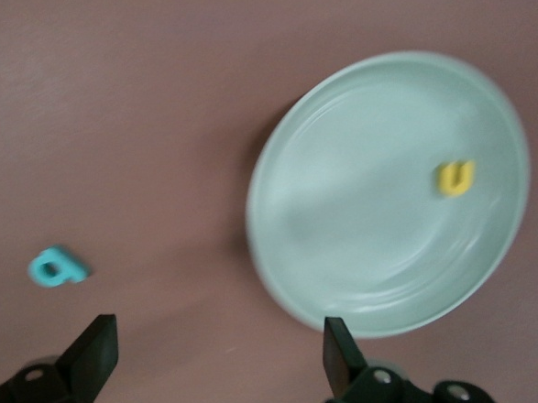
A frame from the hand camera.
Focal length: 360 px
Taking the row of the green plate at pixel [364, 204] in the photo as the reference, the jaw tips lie below it.
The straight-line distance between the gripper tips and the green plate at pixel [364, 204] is 145 millimeters.
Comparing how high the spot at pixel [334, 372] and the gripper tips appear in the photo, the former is lower.
